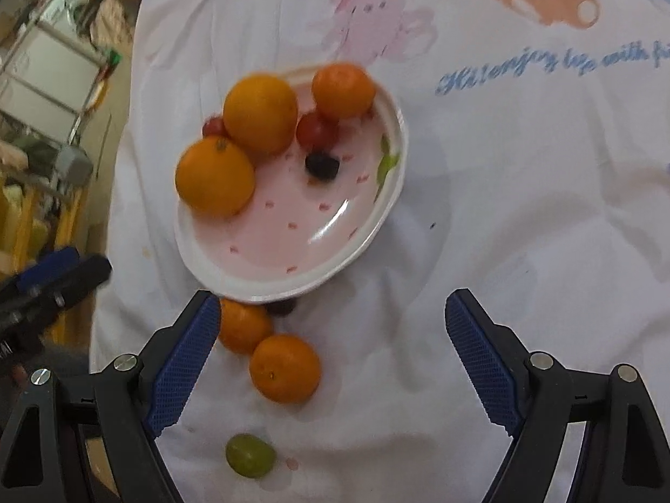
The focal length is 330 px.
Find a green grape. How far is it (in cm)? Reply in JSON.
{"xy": [249, 454], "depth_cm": 16.4}
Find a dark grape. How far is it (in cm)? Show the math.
Location: (322, 165)
Edge pixels: (305, 156), (337, 175)
Size in the image = √((337 − 305)² + (175 − 156)²) = 37 px
Real size ≈ 2.6 cm
Distance = focal length × real size / size in the image = 330 × 2.6 / 37 = 23.2 cm
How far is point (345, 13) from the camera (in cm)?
29.2
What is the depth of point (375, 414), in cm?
16.1
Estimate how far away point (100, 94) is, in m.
1.885
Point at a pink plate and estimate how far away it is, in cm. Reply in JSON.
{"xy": [281, 246], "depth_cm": 23.7}
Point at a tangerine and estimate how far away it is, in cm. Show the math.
Location: (343, 91)
Edge pixels: (313, 98), (375, 83)
Size in the image = √((375 − 313)² + (98 − 83)²) = 64 px
Real size ≈ 4.4 cm
Distance = focal length × real size / size in the image = 330 × 4.4 / 64 = 22.7 cm
